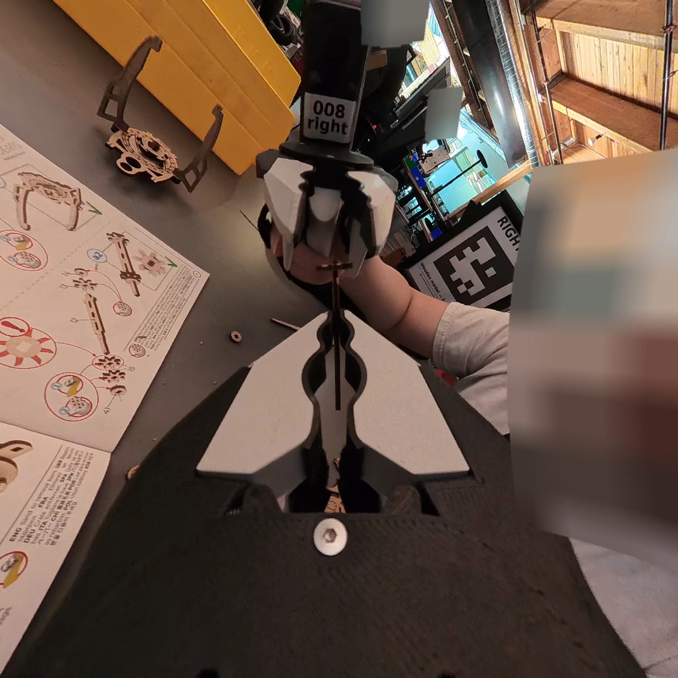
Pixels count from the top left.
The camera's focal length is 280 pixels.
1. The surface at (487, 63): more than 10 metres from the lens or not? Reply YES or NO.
NO
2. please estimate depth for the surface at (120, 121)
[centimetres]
Somewhere near 22 centimetres.
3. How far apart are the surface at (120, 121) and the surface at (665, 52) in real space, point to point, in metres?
4.26 metres
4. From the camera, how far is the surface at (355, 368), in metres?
The surface at (355, 368) sits about 0.10 metres away.
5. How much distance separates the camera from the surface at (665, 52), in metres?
Somewhere near 2.39 metres.
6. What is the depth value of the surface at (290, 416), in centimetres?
Maybe 8 centimetres.
